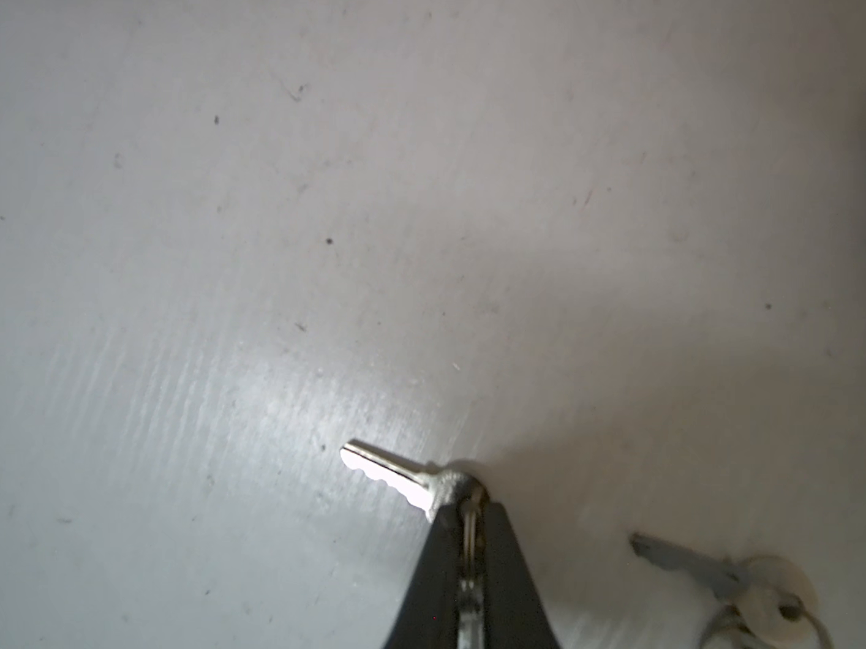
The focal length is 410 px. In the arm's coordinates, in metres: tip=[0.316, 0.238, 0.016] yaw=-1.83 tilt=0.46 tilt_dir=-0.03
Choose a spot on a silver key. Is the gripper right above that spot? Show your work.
Silver key: pixel (386, 476)
Spot straight below the gripper: (470, 507)
Error right in the picture: about -0.021 m
Error up in the picture: about 0.007 m
Picture right, in the arm's axes = (cos(yaw), sin(yaw)) = (cos(-1.83), sin(-1.83)) = (-0.256, -0.967)
Picture up, in the arm's axes = (-sin(yaw), cos(yaw)) = (0.967, -0.256)
Move = error right * picture right + error up * picture up = -0.021 * (-0.256, -0.967) + 0.007 * (0.967, -0.256) = (0.012, 0.019) m
Target = tip + move = (0.316, 0.238) + (0.012, 0.019) = (0.328, 0.257) m
Length of the move = sqrt(0.012^2 + 0.019^2) = 0.022 m
Lined up (within 0.02 m)? 0.022 >= 0.02, so no
